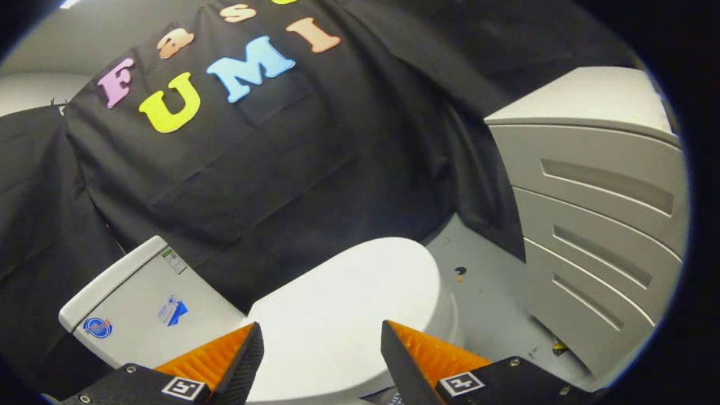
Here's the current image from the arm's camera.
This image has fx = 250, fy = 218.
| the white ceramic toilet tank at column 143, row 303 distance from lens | 31.2 centimeters. |
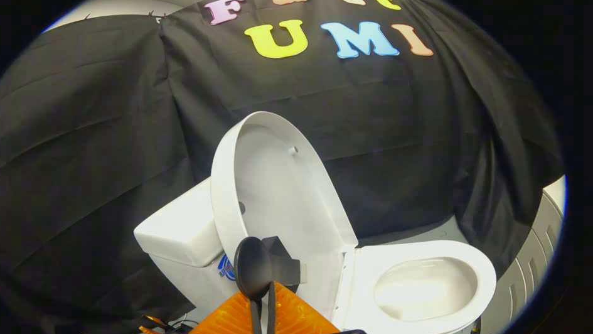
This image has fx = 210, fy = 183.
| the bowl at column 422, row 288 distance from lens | 36.5 centimeters. |
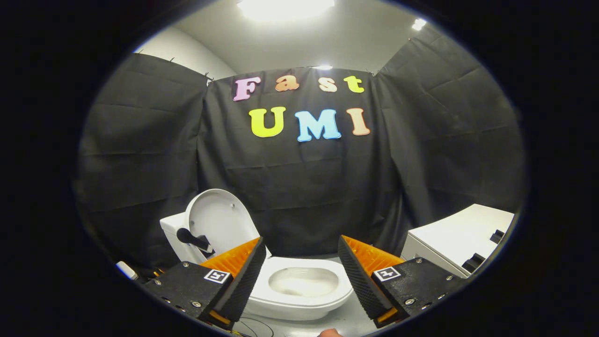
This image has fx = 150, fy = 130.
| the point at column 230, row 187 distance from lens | 114.8 centimeters. |
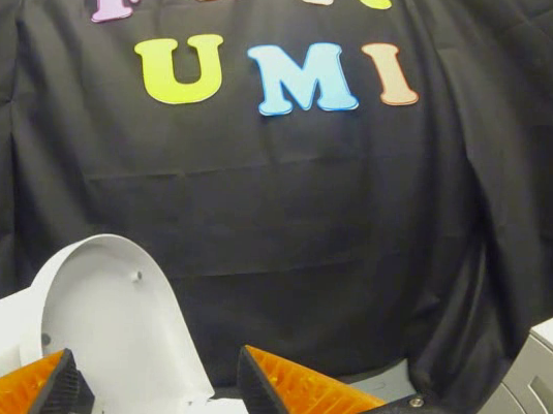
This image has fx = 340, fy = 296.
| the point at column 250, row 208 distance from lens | 116.3 centimeters. |
